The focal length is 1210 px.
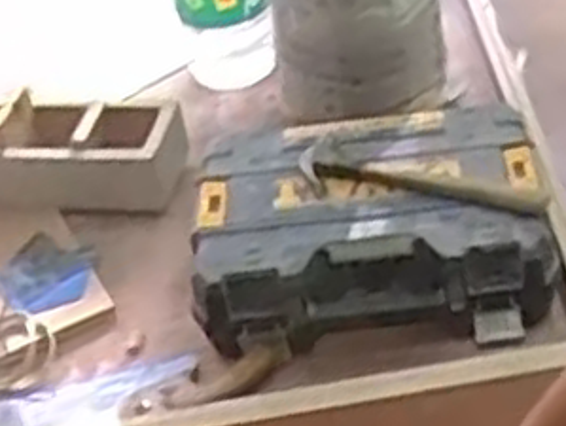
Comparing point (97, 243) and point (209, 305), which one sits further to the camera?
point (97, 243)

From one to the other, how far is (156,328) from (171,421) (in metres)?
0.158

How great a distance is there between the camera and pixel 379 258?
4.471ft

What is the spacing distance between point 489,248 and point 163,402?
1.283ft

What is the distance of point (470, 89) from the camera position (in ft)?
5.583

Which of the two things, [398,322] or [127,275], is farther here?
[127,275]

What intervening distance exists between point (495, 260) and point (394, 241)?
0.114 m

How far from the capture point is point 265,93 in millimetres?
1719

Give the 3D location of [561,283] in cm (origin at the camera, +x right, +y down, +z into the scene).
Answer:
(31.3, 8.0, 135.0)

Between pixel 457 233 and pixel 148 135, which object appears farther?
pixel 148 135

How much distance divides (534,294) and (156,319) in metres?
0.441

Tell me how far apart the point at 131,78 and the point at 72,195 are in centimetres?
84.3

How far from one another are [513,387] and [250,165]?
404 mm

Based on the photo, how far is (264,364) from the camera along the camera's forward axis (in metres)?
1.357

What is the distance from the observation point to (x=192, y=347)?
4.667ft

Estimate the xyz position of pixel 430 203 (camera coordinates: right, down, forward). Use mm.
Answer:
(168, -10, 1370)

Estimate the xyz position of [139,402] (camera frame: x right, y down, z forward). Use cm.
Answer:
(-15.3, 20.2, 133.6)

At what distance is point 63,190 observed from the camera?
150.7cm

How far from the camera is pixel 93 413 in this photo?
1.349 m

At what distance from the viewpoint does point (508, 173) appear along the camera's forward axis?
4.621ft

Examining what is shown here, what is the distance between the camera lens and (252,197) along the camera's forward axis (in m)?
1.448
